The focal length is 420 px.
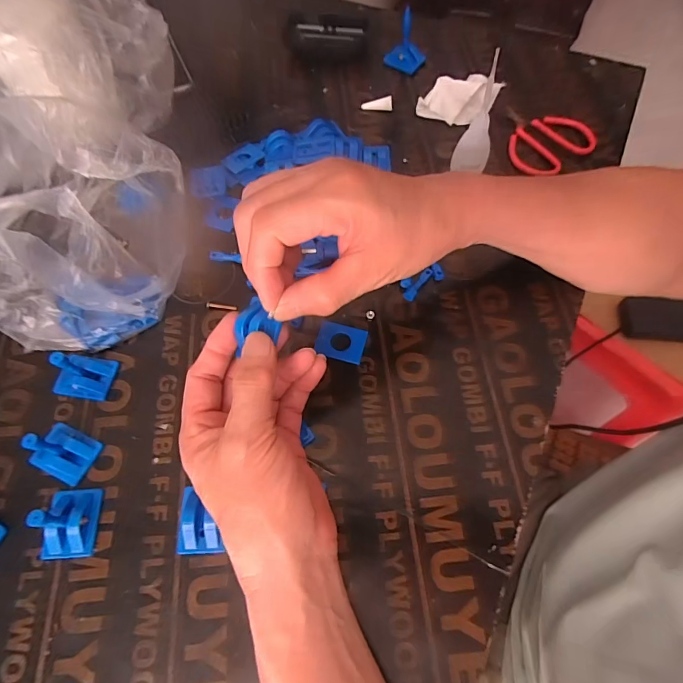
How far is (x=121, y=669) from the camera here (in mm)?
263

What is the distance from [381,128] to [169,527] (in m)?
0.447

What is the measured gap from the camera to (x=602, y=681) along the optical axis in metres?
0.287

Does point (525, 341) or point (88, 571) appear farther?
point (525, 341)

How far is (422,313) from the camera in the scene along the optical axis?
374 mm

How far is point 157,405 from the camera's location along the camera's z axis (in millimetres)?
339

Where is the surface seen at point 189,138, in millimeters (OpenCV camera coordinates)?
(-169, -225, 466)

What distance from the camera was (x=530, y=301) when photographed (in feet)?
1.236

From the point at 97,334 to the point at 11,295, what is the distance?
0.249 ft

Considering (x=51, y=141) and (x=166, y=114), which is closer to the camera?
(x=51, y=141)

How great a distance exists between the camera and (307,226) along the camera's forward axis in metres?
0.228

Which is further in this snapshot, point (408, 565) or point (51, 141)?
point (51, 141)

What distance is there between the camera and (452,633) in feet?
0.877

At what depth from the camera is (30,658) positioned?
267 mm

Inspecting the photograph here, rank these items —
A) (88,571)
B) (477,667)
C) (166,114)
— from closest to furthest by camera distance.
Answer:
(477,667)
(88,571)
(166,114)

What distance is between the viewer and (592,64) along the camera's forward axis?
51.3 centimetres

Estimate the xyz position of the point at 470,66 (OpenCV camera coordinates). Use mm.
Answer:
(162, -345, 528)

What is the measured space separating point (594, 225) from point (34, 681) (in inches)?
19.03

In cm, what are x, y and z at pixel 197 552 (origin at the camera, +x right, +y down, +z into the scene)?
(-9.9, 14.5, 28.9)

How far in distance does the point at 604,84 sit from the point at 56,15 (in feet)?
1.906

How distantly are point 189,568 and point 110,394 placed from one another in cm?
15.2

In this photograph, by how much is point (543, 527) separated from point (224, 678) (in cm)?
34.6

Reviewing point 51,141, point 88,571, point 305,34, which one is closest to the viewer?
point 88,571
